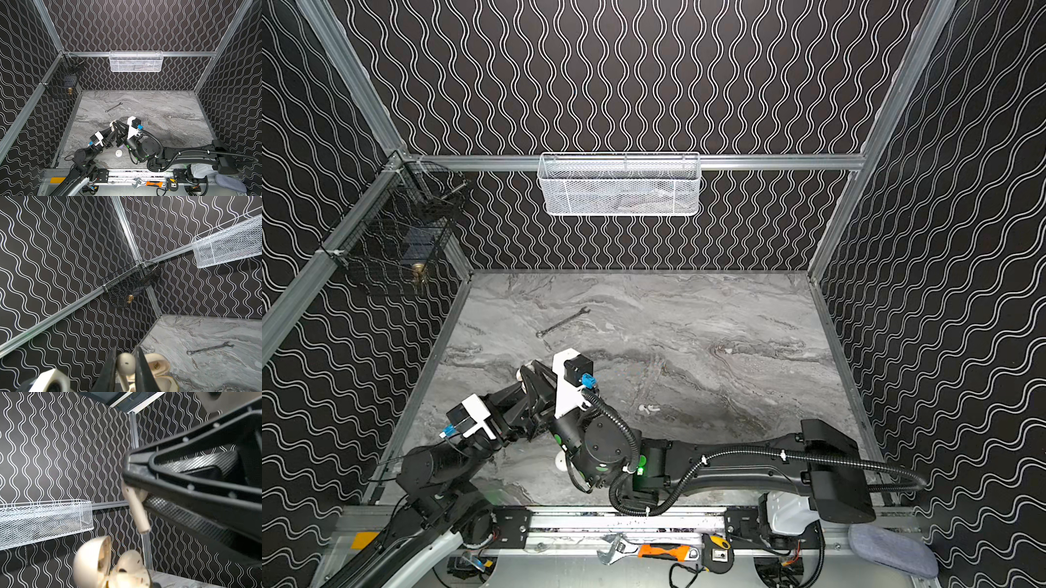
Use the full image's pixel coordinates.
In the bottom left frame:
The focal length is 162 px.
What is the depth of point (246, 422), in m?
0.075
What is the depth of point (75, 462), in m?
0.776
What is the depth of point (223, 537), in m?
0.085
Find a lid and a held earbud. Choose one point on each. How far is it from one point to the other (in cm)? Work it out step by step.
Lid: pixel (90, 565), depth ~ 7.7 cm
Held earbud: pixel (138, 513), depth ~ 8.0 cm
Offset in the image plane ~ 3.3 cm
Depth offset = 8.0 - 7.7 = 0.3 cm
Straight-line distance = sqrt(offset in the image plane**2 + depth offset**2) = sqrt(3.3**2 + 0.3**2) = 3.3 cm
